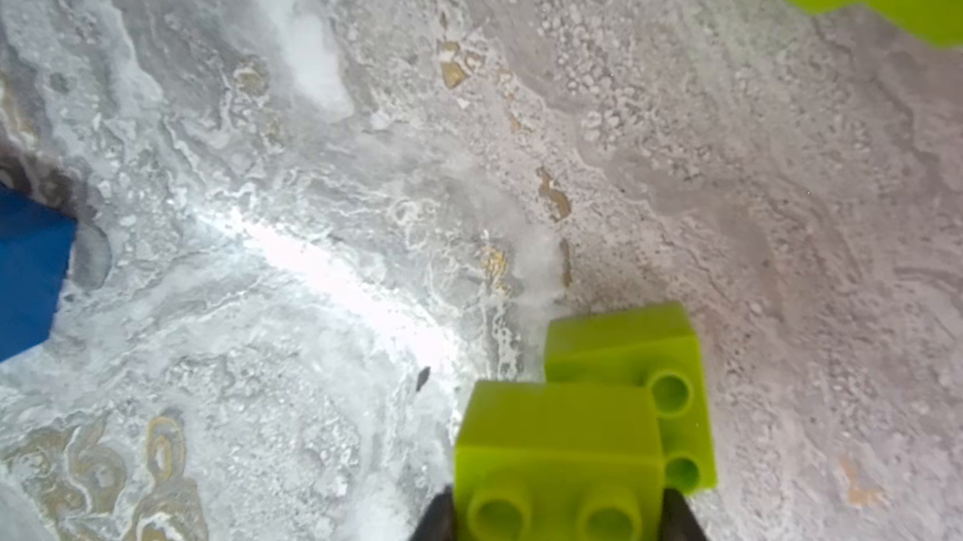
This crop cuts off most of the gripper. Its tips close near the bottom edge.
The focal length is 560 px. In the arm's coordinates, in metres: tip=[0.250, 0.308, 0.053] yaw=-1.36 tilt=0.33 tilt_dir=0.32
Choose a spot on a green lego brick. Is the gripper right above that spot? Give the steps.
Green lego brick: at (556, 452)
Where the gripper would land: (552, 524)
Gap right in the picture ≈ 0.002 m
Gap up in the picture ≈ 0.017 m
Picture right, in the arm's axes = (cos(yaw), sin(yaw)) = (cos(-1.36), sin(-1.36)) = (0.209, -0.978)
Picture up, in the arm's axes = (-sin(yaw), cos(yaw)) = (0.978, 0.209)
Move = gap right × picture right + gap up × picture up = 0.002 × (0.209, -0.978) + 0.017 × (0.978, 0.209) = (0.017, 0.002) m
Target = tip + move = (0.250, 0.308) + (0.017, 0.002) = (0.267, 0.310) m
Length of the move = √(0.017² + 0.002²) = 0.017 m
Lined up (within 0.02 m)? 0.017 < 0.02, so yes
